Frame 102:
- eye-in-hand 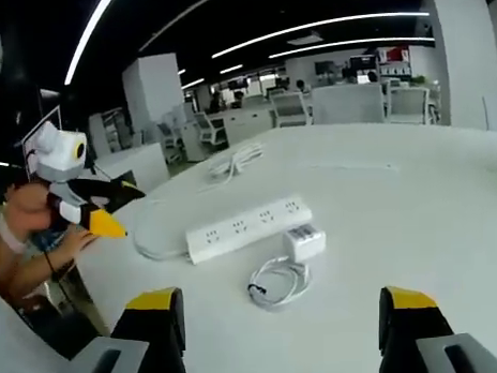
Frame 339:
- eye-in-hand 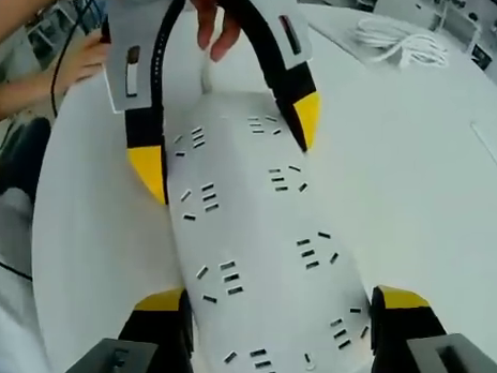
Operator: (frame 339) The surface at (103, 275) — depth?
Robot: 12.9 cm
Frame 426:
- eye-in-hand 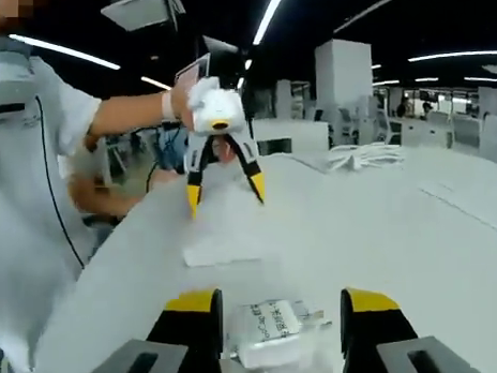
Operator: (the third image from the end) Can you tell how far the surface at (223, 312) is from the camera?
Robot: 23.4 cm
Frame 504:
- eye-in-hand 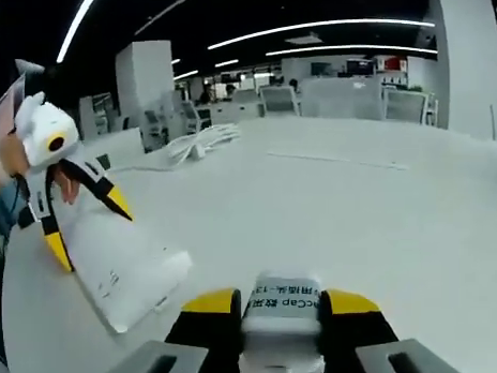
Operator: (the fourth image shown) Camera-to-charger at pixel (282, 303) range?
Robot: 8.8 cm
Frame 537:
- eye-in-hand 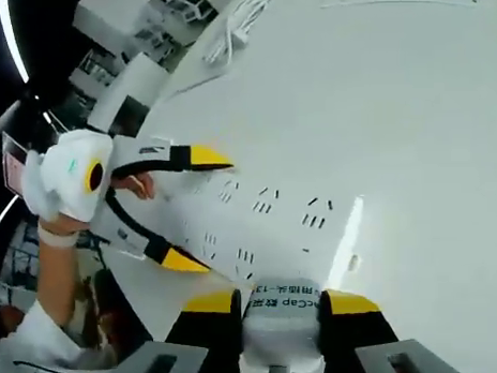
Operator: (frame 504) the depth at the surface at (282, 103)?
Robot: 246.7 cm
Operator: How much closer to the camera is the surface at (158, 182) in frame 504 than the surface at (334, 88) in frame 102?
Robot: 79.8 cm
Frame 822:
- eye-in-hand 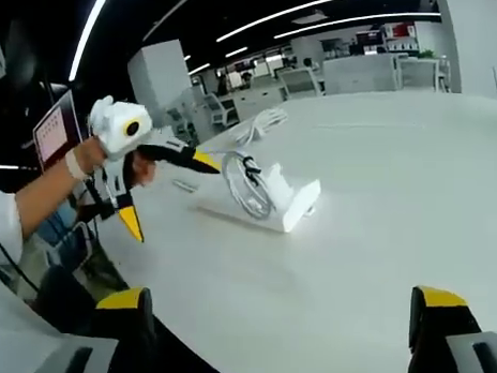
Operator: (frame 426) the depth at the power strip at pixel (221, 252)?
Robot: 25.5 cm
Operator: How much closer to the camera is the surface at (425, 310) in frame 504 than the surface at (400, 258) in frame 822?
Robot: 6.4 cm
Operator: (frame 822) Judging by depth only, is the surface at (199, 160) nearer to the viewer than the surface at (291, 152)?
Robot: Yes
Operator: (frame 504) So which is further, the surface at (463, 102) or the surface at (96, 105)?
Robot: The surface at (96, 105)
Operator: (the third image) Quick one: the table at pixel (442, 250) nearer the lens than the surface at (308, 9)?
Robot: Yes
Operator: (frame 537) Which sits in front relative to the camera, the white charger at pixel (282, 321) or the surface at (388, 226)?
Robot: The white charger at pixel (282, 321)
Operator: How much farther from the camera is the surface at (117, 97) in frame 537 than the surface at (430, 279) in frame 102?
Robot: 142.2 cm
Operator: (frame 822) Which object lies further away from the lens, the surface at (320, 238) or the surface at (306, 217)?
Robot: The surface at (306, 217)
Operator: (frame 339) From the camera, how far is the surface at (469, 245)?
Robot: 12.7 cm
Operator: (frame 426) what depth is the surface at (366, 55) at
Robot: 406.7 cm
